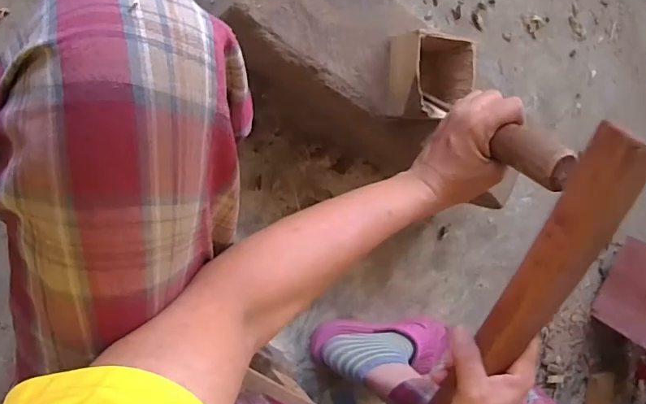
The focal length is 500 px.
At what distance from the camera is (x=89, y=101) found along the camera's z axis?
6.53 inches

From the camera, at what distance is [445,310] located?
846 millimetres

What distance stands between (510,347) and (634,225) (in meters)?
0.976

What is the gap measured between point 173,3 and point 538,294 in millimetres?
308

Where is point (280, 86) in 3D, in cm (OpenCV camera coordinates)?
(-5.6, -14.8, 62.9)

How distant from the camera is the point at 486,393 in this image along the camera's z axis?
36.4 centimetres

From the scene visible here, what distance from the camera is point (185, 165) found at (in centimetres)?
20.6

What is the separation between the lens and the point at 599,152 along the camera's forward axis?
298 millimetres

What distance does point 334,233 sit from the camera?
0.356 metres

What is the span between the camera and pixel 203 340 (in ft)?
0.839

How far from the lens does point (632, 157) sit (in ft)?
0.938

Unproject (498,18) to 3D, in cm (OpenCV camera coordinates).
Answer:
(31.4, -32.5, 81.3)

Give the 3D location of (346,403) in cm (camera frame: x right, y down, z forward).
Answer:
(2.1, 21.5, 49.9)

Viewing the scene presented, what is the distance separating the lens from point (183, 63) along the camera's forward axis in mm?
184

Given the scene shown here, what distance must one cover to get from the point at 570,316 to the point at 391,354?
0.576 meters
